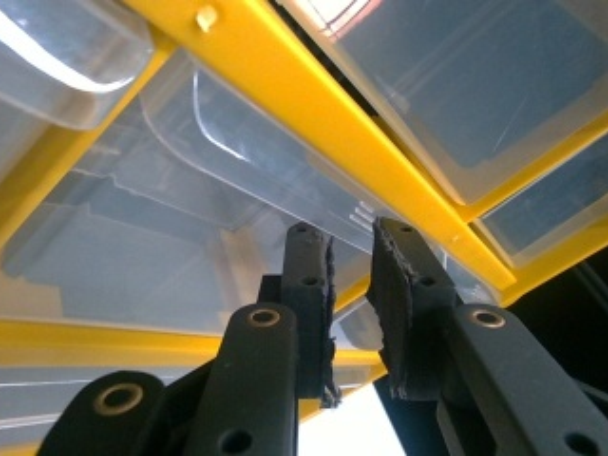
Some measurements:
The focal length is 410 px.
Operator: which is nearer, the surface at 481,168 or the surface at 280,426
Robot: The surface at 280,426
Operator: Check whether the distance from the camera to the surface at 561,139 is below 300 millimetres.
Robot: Yes
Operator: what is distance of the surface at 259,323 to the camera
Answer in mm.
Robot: 70 millimetres
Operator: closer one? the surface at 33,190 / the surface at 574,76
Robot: The surface at 33,190
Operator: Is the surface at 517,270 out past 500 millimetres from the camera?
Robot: No
